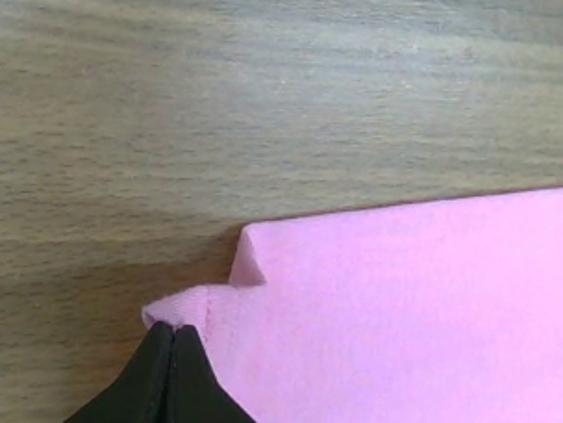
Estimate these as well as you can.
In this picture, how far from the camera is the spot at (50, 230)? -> That's 17.1 cm.
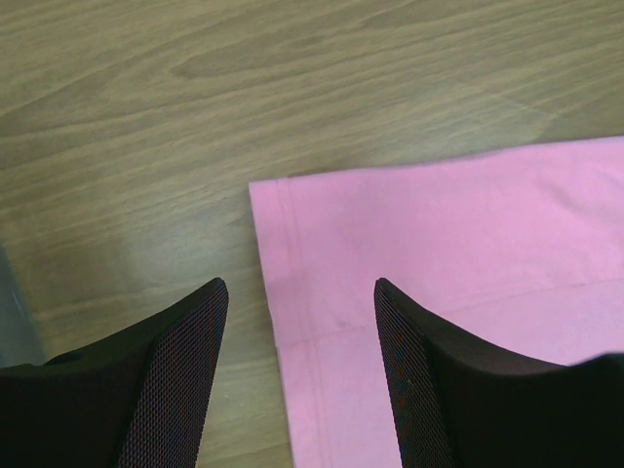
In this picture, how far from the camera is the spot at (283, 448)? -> That's 24.4 cm.
